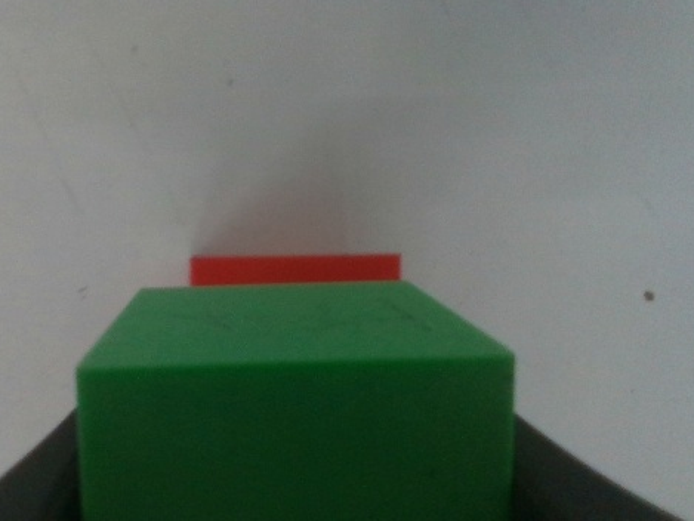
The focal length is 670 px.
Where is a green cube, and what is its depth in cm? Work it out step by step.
Location: (295, 401)
Edge pixels: (79, 401), (511, 401)
Size in the image = 511 - 79 = 432 px
True size: about 6.1 cm
Distance = focal length * true size / size in the image = 670 * 6.1 / 432 = 9.5 cm
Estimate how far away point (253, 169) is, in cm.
20.2
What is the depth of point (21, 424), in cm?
19.5
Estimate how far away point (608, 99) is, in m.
0.211
